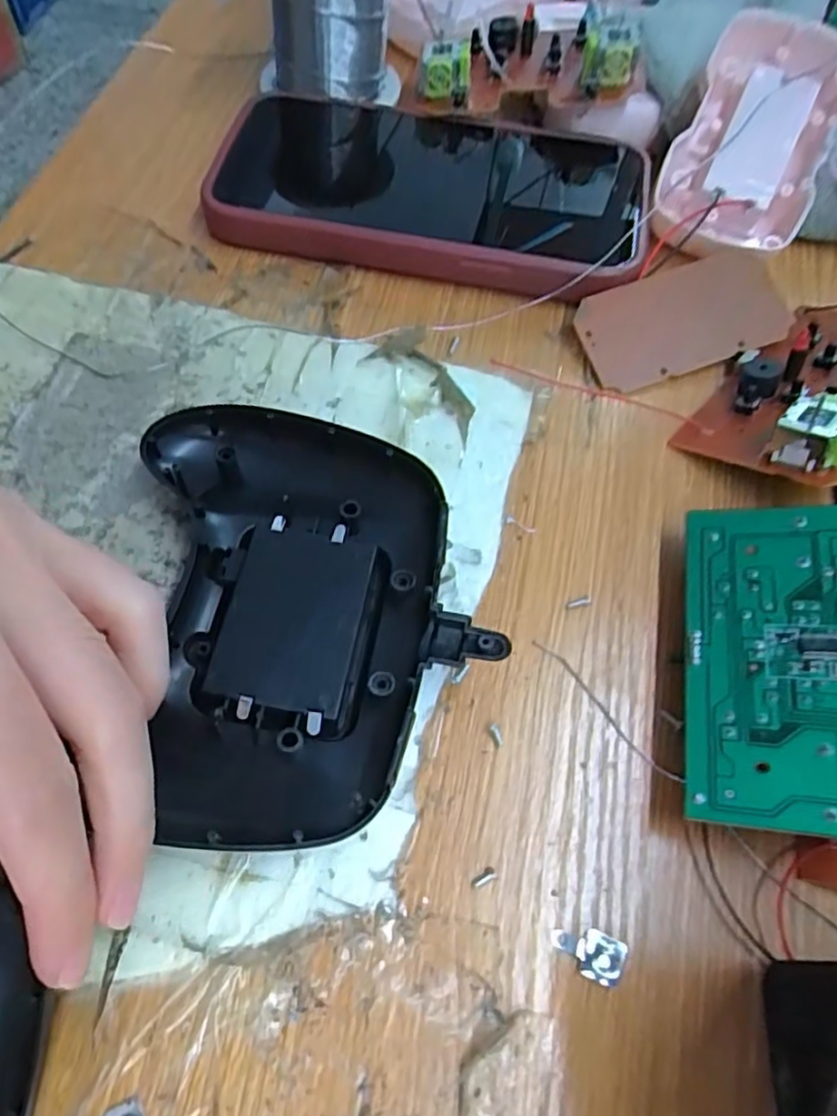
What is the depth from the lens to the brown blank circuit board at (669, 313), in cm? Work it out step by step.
Edges: (585, 356), (775, 285)
Real size parallel to the image plane: about 7.2 cm
Size in the image = sqrt((775 - 585)^2 + (356 - 285)^2) = 203 px
Focal length: about 650 px
Distance = focal length * real size / size in the image = 650 * 7.2 / 203 = 23.1 cm
